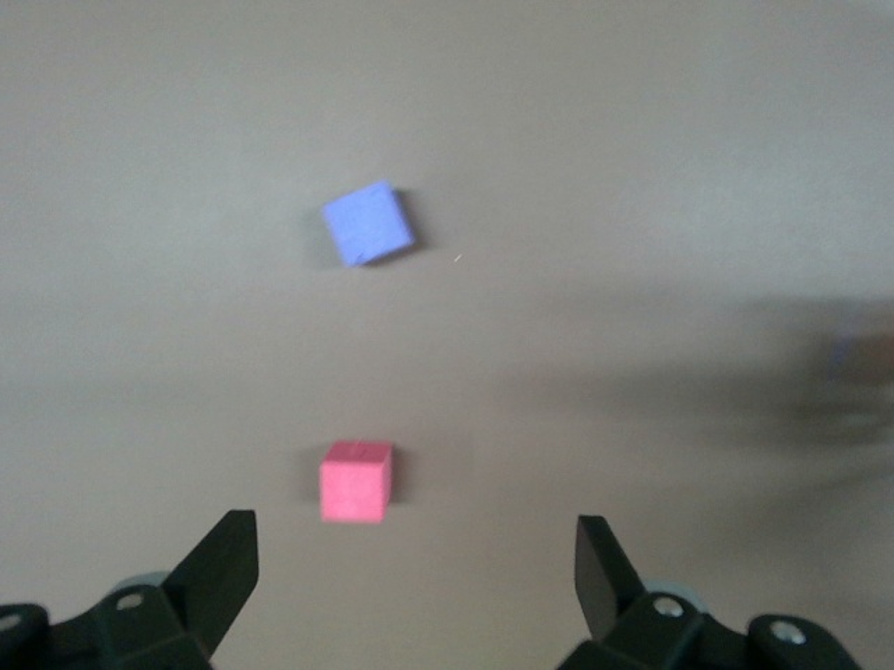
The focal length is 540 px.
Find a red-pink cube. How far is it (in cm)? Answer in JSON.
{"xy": [355, 468], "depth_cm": 51.6}
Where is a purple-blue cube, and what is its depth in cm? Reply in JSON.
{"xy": [368, 224], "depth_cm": 47.8}
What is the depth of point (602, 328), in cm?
55.0
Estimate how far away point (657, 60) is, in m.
0.506
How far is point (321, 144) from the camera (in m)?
0.522
